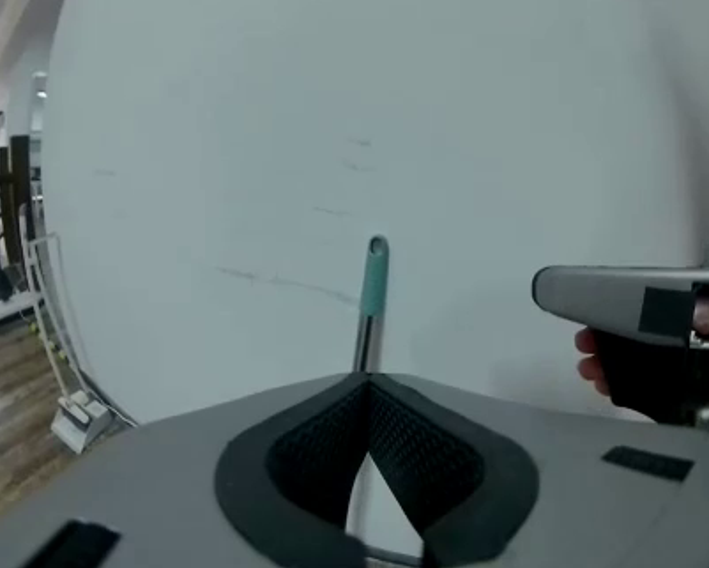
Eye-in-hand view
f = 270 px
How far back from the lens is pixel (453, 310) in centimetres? 32.4
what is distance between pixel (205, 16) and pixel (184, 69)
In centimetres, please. 9.8
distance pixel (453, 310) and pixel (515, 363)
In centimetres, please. 11.6
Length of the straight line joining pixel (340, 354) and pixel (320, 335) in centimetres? 4.1
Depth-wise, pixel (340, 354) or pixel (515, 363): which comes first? pixel (515, 363)
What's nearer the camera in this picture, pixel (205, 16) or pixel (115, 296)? pixel (205, 16)
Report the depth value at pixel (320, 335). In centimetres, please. 39.8
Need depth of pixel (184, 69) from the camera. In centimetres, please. 31.8
